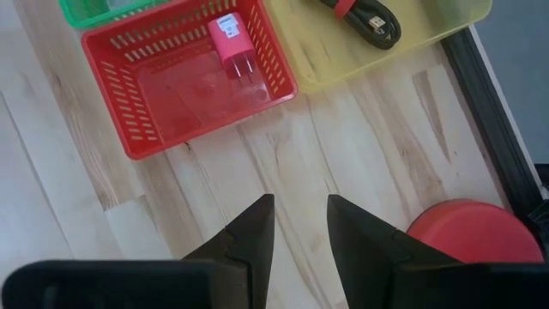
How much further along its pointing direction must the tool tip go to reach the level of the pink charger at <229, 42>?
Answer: 198 millimetres.
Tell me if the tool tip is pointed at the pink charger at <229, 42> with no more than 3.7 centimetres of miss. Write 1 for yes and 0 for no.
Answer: 0
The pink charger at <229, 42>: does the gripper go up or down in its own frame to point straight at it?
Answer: Up.
